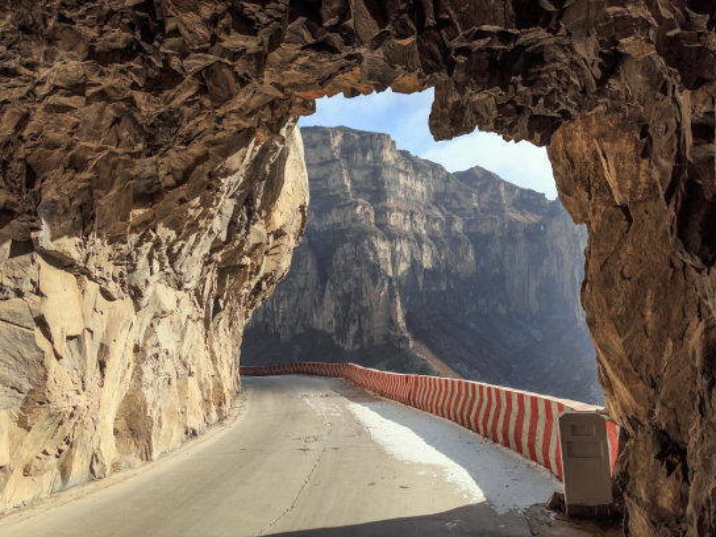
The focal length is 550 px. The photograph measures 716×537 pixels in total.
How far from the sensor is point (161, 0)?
15.2 ft

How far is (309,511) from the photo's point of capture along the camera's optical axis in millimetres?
6753

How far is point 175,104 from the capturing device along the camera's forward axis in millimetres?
6406

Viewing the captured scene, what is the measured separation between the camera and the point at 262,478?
8.66 m

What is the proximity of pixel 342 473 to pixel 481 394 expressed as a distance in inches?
188

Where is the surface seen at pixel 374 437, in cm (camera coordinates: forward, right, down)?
(1224, 36, 378)

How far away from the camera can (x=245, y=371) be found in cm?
4734

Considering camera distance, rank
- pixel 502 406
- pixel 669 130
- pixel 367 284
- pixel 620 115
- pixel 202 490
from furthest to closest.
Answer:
pixel 367 284 > pixel 502 406 > pixel 202 490 > pixel 620 115 > pixel 669 130

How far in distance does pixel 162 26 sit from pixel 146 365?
8343 mm

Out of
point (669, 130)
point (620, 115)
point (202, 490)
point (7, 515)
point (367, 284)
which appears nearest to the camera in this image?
point (669, 130)

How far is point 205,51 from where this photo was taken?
17.0 ft

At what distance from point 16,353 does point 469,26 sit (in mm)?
6518

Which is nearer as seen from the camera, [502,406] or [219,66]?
[219,66]

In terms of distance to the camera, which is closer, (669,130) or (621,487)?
(669,130)

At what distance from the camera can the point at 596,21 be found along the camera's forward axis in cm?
410

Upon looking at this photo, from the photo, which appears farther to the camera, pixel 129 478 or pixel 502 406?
pixel 502 406

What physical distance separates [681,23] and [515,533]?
4948mm

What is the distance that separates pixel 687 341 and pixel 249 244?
16064 millimetres

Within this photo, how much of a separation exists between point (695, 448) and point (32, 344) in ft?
24.2

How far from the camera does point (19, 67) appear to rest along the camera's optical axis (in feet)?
17.0

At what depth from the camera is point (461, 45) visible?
4723mm

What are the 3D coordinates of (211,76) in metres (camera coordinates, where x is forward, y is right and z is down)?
(5.80, -1.57, -2.04)

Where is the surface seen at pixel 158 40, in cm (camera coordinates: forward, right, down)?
(502, -185, -211)
